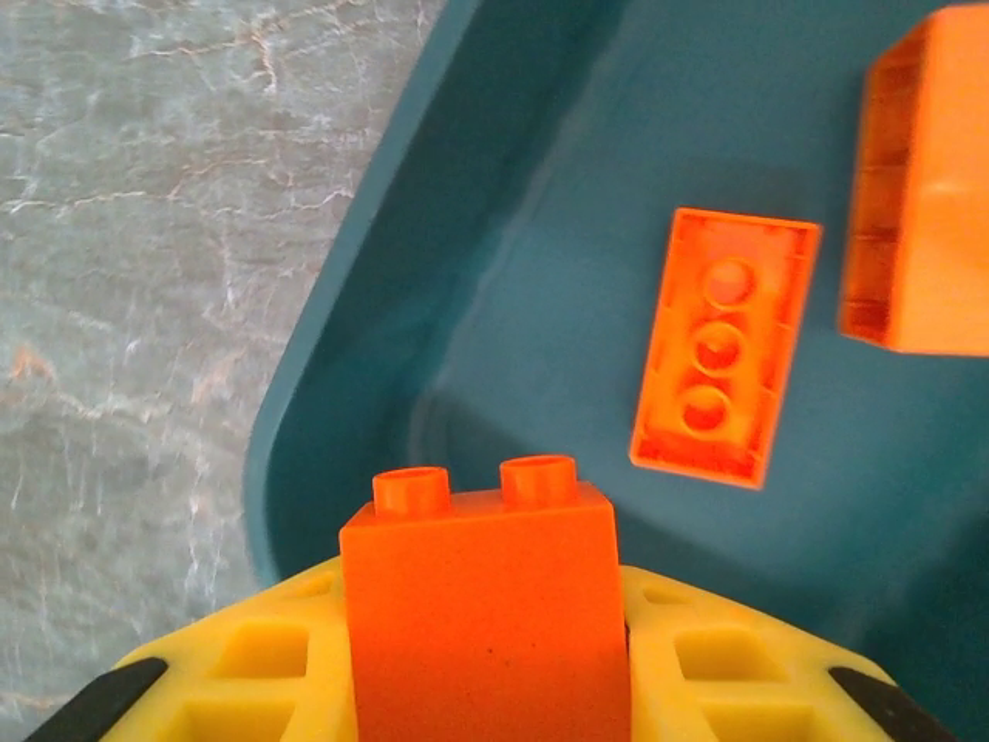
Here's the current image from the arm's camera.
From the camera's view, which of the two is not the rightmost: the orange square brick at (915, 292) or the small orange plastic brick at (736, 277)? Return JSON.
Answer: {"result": "the small orange plastic brick"}
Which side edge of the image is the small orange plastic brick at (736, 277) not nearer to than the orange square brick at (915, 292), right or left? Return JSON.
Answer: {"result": "right"}
